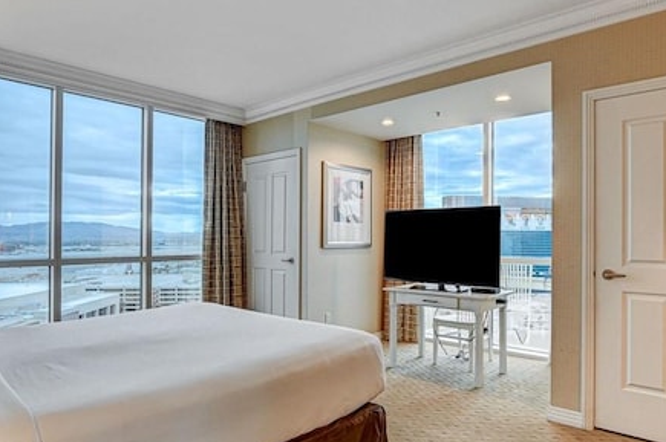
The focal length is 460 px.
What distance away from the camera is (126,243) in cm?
461

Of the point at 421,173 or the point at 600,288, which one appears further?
the point at 421,173

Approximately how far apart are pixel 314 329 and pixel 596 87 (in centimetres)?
233

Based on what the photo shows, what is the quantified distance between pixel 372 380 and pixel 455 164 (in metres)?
3.52

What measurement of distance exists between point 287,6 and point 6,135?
2674 mm

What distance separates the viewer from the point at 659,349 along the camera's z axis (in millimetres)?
2619

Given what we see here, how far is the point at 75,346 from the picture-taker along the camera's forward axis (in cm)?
219

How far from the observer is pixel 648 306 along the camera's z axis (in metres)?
2.67

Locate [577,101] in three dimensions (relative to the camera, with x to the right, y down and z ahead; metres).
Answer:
(1.61, -0.78, 2.97)

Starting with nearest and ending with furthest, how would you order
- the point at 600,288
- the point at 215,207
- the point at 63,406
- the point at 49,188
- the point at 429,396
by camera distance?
the point at 63,406
the point at 600,288
the point at 429,396
the point at 49,188
the point at 215,207

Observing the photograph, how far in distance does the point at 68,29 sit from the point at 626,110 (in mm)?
3770

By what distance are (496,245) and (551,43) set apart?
61.6 inches

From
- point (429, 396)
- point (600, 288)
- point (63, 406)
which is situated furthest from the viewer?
point (429, 396)

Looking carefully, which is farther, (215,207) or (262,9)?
(215,207)

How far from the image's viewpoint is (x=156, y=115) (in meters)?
4.91

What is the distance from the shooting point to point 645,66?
8.87 ft

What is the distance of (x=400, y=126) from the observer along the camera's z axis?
495 cm

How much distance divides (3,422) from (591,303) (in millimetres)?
3016

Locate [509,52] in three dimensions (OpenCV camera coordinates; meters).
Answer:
(1.27, -1.21, 3.30)

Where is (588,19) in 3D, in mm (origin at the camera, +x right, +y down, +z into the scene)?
(1621, -1274, 2886)

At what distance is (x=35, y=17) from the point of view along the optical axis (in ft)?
10.4

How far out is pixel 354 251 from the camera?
532 centimetres
